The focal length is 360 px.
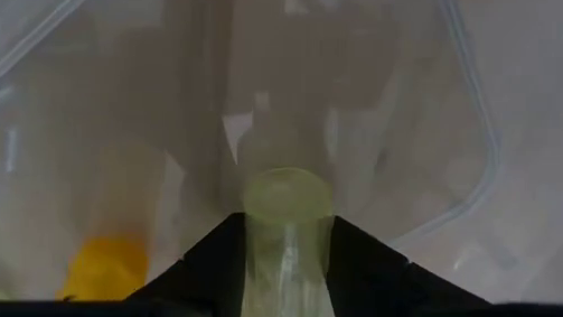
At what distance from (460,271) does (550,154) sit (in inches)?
2.32

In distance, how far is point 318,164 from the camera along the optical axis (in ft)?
0.364

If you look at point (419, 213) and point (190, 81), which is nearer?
point (190, 81)

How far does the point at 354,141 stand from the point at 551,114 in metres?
0.064

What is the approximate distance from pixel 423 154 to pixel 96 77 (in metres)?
0.096

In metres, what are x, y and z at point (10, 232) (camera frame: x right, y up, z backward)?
(-0.083, -0.022, -0.103)

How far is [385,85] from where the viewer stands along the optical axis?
101 mm

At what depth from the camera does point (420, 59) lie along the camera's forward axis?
0.099 meters

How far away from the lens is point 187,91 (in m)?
0.091

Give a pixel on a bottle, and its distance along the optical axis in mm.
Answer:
(284, 260), 96 mm

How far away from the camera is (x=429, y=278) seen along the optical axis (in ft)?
0.225

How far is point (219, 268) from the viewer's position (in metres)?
0.070

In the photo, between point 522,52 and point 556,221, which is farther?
point 556,221

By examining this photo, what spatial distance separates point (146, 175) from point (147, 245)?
0.094ft

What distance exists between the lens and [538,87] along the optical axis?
11.2 cm

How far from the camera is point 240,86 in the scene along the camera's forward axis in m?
0.093

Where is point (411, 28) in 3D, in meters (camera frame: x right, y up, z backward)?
(0.032, 0.032, -0.094)

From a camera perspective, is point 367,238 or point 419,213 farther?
point 419,213
